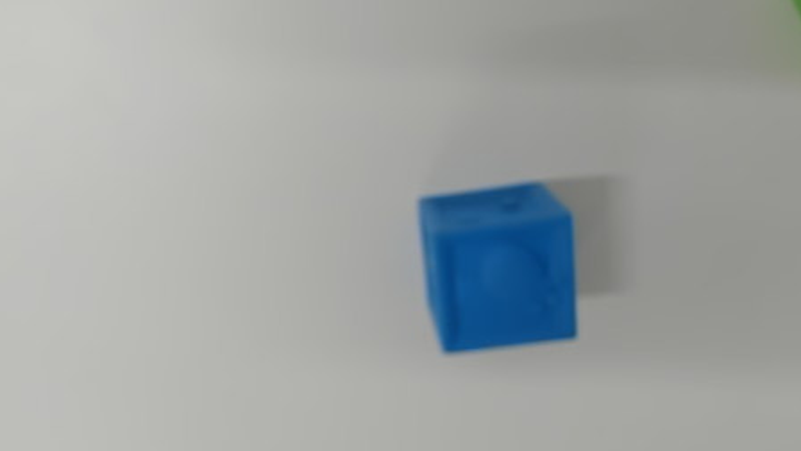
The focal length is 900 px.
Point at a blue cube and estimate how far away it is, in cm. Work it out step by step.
Location: (497, 246)
Edges: (427, 274), (573, 259)
Span in pixels = √((573 − 427)² + (274 − 259)²) = 147 px
True span ≈ 5.7 cm
Distance from the camera = focal length × true span ÷ span in pixels = 900 × 5.7 ÷ 147 = 34.9 cm
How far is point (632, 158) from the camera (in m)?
0.40
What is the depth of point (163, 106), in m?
0.39
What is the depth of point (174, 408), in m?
0.44
